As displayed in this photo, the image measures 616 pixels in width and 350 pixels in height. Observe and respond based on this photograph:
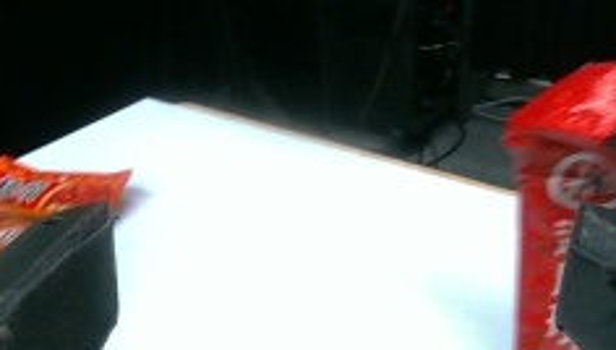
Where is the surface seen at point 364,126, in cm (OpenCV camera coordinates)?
(17.8, -15.2, 184.5)

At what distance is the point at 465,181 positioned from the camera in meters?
0.535

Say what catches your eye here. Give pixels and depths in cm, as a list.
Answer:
- snack packets (9, 202): 55.0 cm
- red packet (565, 197): 21.3 cm

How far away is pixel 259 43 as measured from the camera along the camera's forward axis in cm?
174.7

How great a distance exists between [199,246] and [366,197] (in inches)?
6.21

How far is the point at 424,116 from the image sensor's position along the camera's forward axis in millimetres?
1858

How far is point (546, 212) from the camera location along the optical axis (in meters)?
0.222

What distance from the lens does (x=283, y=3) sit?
1632mm

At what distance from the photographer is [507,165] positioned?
1.774 meters

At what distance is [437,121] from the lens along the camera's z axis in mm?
1893

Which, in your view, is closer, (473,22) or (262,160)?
(262,160)

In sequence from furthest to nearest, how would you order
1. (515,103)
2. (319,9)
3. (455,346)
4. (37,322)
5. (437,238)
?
1. (515,103)
2. (319,9)
3. (437,238)
4. (455,346)
5. (37,322)

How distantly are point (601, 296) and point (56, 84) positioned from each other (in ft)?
4.634

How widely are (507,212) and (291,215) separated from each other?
0.184 meters

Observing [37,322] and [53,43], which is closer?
[37,322]

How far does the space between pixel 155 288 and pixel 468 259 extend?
242mm

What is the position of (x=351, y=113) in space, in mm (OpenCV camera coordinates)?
(132, -189, 1795)

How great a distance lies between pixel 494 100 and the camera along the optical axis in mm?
2181
